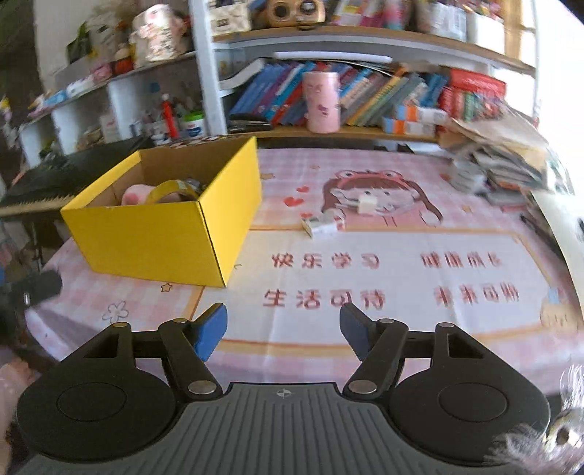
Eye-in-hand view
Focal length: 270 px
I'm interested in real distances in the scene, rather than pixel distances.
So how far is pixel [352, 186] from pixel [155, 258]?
361 millimetres.

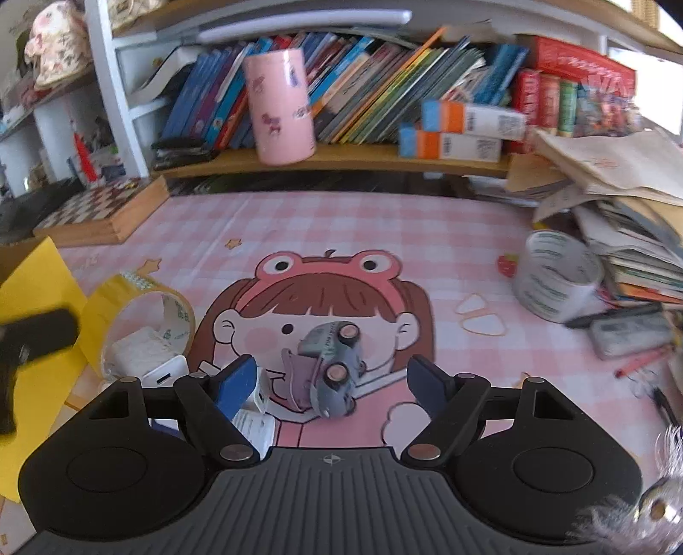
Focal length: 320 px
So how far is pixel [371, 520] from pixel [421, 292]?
238 millimetres.

